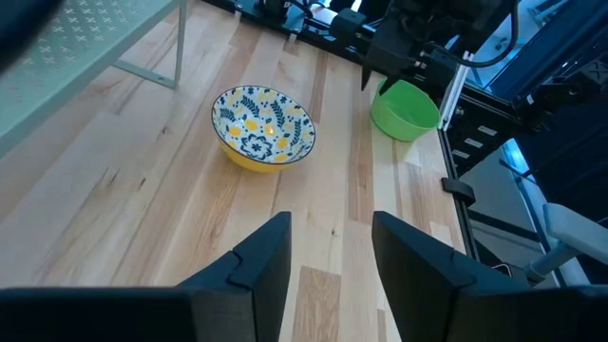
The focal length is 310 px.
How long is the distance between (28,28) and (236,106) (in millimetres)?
201

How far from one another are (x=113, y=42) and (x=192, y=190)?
0.515 feet

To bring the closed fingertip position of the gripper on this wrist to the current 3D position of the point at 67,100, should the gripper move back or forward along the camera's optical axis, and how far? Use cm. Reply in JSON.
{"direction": "forward", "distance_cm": 9.0}

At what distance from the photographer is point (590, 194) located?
182.1 centimetres

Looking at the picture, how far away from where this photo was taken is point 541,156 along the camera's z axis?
7.118 ft

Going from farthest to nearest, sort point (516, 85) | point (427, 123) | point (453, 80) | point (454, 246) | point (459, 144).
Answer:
point (516, 85) > point (459, 144) > point (453, 80) > point (427, 123) > point (454, 246)

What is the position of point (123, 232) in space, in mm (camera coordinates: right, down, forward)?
(-169, 54, 282)

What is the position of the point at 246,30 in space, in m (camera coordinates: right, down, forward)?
(-0.107, -0.257, 0.550)

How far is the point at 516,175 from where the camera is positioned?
2216 millimetres

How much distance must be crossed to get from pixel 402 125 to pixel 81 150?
16.64 inches

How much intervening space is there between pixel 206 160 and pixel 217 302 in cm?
33.7

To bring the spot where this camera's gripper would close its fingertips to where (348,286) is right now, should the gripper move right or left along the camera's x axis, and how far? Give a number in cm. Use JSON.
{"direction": "right", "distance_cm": 3.5}

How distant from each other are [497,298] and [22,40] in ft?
0.928

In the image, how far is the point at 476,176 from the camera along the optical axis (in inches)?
80.82

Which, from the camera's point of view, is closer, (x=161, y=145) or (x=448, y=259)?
(x=448, y=259)

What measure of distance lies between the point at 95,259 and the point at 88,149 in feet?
0.401

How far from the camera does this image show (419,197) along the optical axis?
452 millimetres

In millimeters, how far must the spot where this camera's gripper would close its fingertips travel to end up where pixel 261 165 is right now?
226

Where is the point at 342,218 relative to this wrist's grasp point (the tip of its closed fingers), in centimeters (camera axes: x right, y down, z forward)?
(3.5, 3.6, 27.0)

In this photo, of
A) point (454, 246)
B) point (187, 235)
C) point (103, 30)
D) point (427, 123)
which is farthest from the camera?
point (427, 123)

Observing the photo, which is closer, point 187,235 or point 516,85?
point 187,235

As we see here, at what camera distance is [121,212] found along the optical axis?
0.958ft

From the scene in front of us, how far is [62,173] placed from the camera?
0.961ft

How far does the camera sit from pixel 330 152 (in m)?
0.441

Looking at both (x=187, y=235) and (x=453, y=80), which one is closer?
(x=187, y=235)

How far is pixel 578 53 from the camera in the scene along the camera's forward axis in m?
2.115

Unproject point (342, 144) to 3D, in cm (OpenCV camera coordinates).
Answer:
(5.4, -4.4, 46.0)
